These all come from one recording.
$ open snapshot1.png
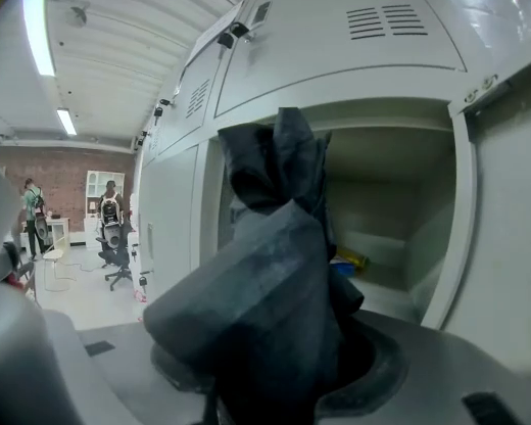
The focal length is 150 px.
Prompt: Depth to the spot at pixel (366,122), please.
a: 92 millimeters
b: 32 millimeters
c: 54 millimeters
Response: a

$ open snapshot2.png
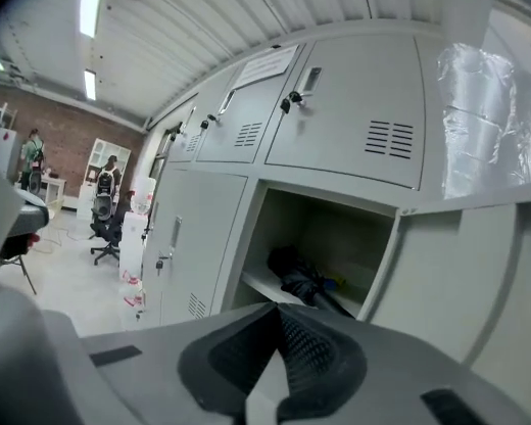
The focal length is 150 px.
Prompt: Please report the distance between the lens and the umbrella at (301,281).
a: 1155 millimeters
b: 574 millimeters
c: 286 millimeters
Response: c

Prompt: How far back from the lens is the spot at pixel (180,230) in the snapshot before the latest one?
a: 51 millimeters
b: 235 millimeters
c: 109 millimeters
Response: b

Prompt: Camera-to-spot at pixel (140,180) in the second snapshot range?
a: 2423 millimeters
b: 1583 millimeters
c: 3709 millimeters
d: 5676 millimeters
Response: b

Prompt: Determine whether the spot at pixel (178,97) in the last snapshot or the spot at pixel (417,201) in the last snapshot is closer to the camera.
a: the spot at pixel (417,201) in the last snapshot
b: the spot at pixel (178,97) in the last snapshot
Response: a

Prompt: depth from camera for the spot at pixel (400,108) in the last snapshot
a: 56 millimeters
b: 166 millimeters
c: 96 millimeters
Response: b

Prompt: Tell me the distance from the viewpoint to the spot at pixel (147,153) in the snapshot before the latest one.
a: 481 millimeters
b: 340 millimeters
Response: a

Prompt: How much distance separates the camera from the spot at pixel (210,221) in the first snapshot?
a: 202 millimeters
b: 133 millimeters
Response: a

